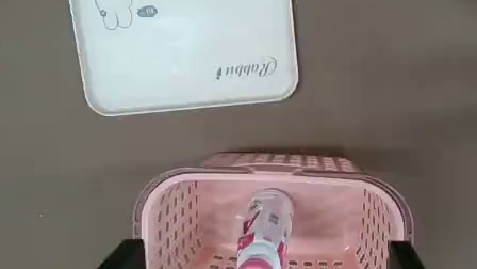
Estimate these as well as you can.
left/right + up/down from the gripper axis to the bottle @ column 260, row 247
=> 30 millimetres to the left, 127 millimetres down
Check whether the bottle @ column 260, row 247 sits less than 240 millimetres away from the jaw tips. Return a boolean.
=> false
